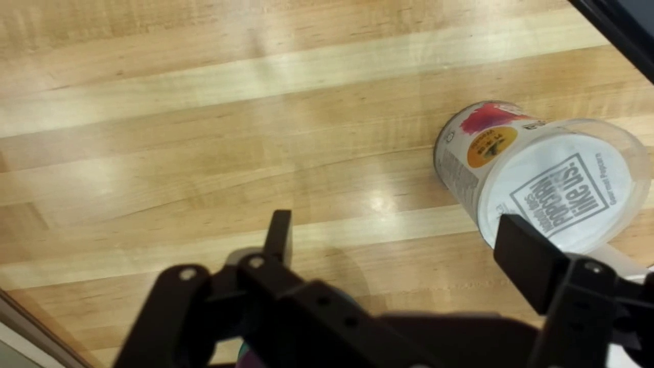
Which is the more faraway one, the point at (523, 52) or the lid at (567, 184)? the point at (523, 52)
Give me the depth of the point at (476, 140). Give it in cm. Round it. ~22 centimetres
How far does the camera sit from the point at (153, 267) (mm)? ~323 millimetres
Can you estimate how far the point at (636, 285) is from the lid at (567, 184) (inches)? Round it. ~3 inches
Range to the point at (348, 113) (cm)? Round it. ~27 centimetres
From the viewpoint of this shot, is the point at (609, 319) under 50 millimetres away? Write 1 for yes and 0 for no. 0
